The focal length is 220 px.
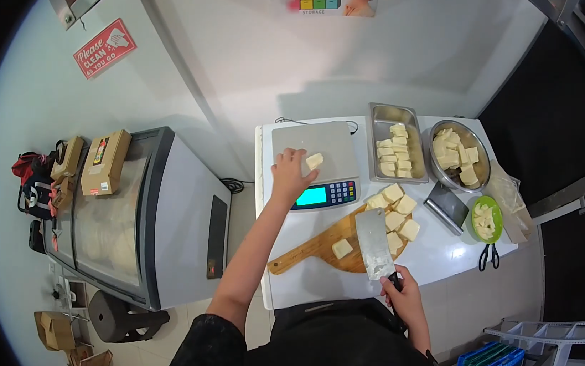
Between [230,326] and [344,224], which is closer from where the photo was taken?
[230,326]

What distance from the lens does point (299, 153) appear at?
1.611ft

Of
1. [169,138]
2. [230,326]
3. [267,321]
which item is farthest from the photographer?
[169,138]

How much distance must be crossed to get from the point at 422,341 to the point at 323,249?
32.2 centimetres

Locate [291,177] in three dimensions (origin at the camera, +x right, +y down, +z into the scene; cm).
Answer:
(-0.2, -1.1, 44.9)

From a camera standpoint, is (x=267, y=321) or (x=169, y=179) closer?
(x=267, y=321)

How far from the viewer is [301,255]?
1.707ft

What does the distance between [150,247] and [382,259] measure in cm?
70.2

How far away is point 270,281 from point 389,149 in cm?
49.9

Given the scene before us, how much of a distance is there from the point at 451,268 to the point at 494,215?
0.242 meters

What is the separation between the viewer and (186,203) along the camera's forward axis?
846 millimetres

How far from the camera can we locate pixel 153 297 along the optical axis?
22.34 inches

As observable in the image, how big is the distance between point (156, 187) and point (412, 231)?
0.806 metres

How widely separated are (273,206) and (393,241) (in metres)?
0.306

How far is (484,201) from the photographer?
0.490 meters

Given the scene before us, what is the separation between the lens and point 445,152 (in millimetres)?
532

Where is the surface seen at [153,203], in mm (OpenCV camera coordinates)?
(-481, 64, 644)

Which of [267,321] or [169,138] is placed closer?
[267,321]

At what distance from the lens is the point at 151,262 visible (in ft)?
1.943

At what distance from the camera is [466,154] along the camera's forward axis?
1.745ft

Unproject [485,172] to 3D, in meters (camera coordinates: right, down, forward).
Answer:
(0.594, -0.044, 0.481)

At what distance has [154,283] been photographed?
58.8 centimetres

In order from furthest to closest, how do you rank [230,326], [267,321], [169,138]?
[169,138]
[267,321]
[230,326]
